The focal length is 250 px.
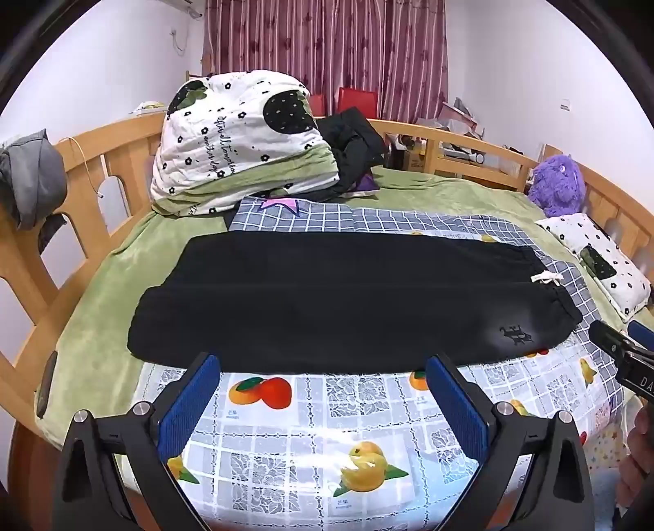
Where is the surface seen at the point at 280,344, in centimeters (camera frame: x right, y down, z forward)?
(-6.1, 8.7, 35.4)

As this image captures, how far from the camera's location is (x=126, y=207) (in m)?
0.627

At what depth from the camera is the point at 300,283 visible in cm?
46.9

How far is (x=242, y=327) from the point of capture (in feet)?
1.208

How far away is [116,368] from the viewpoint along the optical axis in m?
0.298

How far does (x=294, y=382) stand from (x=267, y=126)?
2.189 feet

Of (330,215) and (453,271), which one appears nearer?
(453,271)

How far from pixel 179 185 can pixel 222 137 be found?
8.48 inches

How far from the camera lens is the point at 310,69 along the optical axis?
1.674 metres

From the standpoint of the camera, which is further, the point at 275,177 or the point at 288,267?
the point at 275,177

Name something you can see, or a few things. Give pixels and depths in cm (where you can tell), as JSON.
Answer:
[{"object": "bed", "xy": [101, 327]}, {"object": "fruit-print plastic sheet", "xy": [310, 433], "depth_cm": 26.4}]

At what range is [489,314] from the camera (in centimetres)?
38.8

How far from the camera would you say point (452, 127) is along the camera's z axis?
5.208ft

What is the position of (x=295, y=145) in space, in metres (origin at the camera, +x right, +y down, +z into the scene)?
(-0.077, -0.402, 0.653)

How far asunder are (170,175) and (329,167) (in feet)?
1.755

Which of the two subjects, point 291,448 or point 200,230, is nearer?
point 291,448

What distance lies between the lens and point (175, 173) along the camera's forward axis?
673mm

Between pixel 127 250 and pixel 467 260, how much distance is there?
36.31 inches
